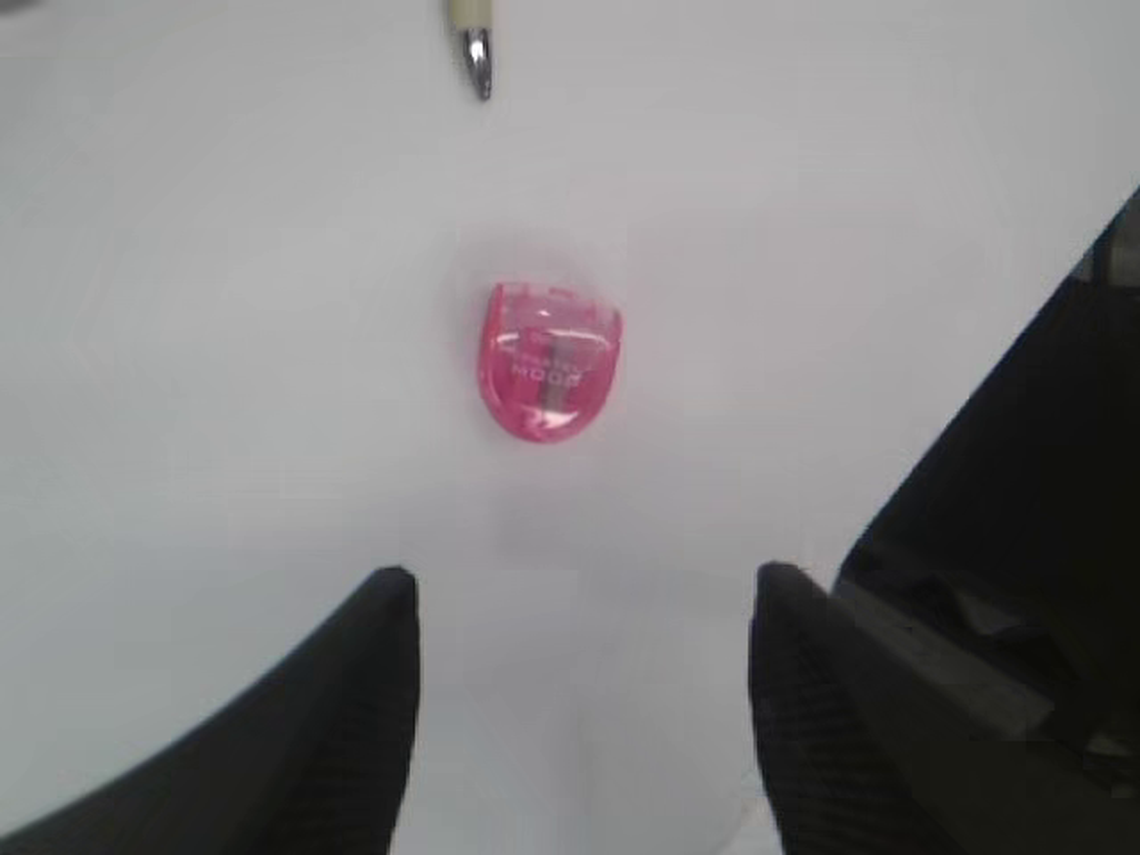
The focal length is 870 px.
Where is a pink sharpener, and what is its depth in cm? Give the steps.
Pixel: (547, 357)
Opposite edges: (535, 443), (558, 289)
Size in the image = sqrt((558 - 535)^2 + (443 - 289)^2) = 156 px
Physical size: about 4.0 cm
Distance from the camera = focal length * physical size / size in the image = 870 * 4.0 / 156 = 22.3 cm
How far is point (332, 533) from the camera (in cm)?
24.2
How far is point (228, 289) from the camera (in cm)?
23.2
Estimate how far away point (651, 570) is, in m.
0.251
